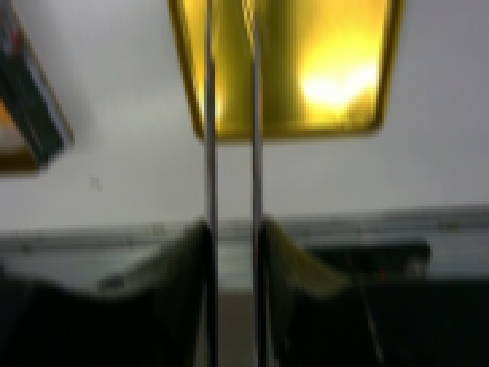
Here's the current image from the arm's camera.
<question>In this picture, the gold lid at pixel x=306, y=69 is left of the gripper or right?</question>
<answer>Looks like right.</answer>
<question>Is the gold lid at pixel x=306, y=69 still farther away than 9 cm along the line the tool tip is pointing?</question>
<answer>Yes</answer>
